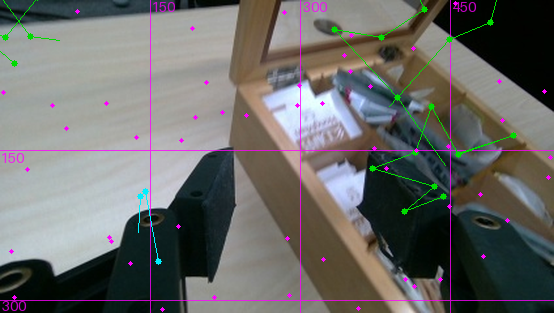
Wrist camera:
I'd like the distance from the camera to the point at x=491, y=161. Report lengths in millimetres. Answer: It's about 247 mm away.
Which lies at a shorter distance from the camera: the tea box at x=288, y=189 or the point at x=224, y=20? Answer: It's the tea box at x=288, y=189.
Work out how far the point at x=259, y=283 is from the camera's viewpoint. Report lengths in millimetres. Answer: About 211 mm from the camera.
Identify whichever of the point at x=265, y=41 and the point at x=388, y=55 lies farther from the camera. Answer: The point at x=388, y=55 lies farther out.
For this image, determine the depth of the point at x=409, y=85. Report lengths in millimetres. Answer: About 328 mm from the camera.
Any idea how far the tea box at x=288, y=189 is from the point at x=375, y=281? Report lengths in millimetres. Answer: Roughly 80 mm in a straight line.
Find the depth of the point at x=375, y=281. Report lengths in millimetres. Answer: Close to 153 mm.
